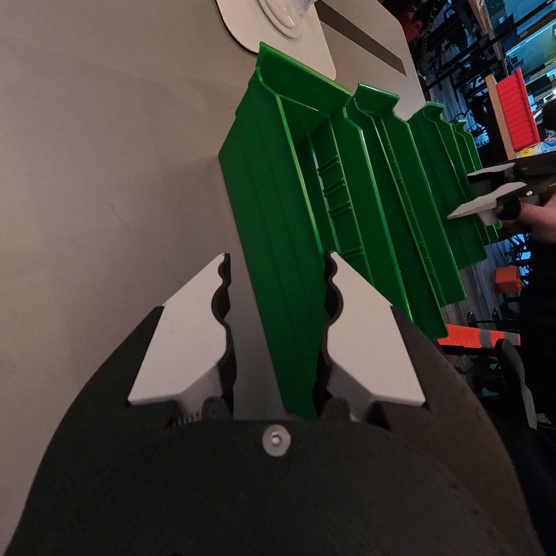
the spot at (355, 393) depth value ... 64mm
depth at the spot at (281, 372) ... 218mm
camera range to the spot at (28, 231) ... 143mm
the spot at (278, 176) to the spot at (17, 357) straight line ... 191mm
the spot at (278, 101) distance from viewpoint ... 150mm
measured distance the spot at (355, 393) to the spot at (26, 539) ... 70mm
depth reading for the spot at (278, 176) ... 166mm
